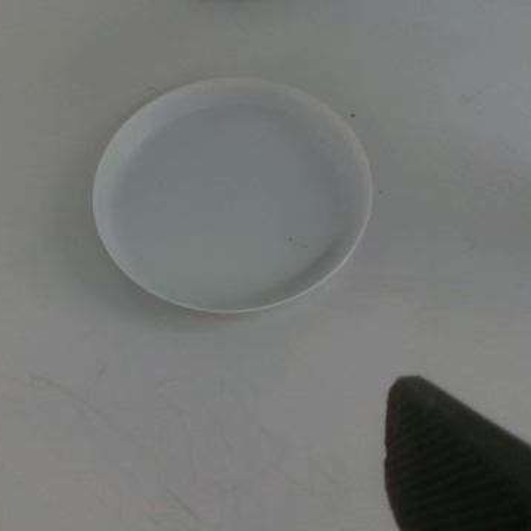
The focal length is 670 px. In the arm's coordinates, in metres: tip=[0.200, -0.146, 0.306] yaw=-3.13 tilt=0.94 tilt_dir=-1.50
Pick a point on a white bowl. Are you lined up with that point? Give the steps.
White bowl: at (233, 192)
Going straight down, the gripper lands: below the image
Gap right in the image ≈ 0.022 m
Gap up in the image ≈ 0.258 m
Image right, in the arm's axes = (cos(yaw), sin(yaw)) = (cos(-3.13), sin(-3.13)) = (-1.000, -0.012)
Image up, in the arm's axes = (-sin(yaw), cos(yaw)) = (0.012, -1.000)
Move = gap right × image right + gap up × image up = 0.022 × (-1.000, -0.012) + 0.258 × (0.012, -1.000) = (-0.019, -0.258) m
Goal = tip + move = (0.200, -0.146) + (-0.019, -0.258) = (0.181, -0.404) m
Length of the move = √((-0.019)² + (-0.258)²) = 0.259 m
Lined up (within 0.02 m)? 0.259 ≥ 0.02, so no
